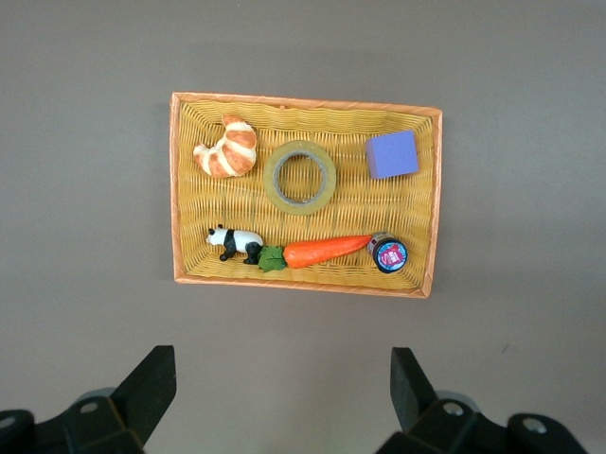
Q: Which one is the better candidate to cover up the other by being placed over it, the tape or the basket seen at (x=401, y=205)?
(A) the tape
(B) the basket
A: (B) the basket
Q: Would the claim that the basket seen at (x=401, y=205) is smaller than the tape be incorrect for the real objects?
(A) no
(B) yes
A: (B) yes
